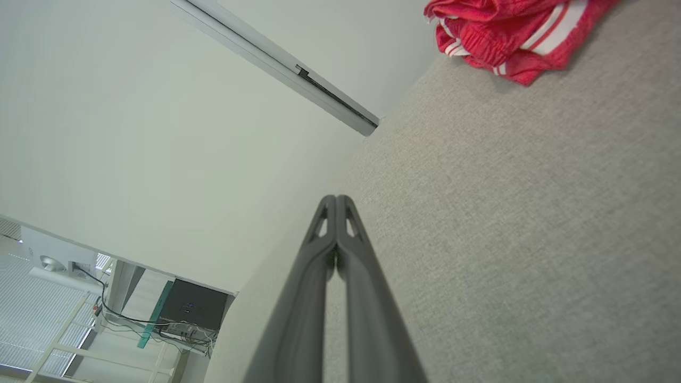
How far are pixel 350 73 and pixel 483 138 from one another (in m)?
0.492

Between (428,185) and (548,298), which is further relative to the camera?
(428,185)

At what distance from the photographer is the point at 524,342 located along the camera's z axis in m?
0.130

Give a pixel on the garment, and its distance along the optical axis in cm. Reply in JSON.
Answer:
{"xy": [511, 32], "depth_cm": 17.8}

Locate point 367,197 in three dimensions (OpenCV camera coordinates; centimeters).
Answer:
(3.6, 1.1, 31.6)

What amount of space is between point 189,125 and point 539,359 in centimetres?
80.7

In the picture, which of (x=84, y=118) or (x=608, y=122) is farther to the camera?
(x=84, y=118)

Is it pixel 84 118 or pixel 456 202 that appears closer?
pixel 456 202

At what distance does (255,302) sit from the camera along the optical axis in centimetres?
49.8

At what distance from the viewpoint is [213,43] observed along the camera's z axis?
0.580 m

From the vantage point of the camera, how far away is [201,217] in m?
0.911

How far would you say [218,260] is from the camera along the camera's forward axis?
3.497 feet

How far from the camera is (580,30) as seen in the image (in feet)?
0.531

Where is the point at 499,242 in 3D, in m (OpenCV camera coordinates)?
(0.102, 0.035, 0.162)

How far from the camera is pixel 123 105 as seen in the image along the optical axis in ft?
2.167

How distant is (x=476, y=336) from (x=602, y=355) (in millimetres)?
58

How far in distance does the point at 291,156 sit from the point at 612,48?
686 millimetres

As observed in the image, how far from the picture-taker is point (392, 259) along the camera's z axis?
23.1 centimetres
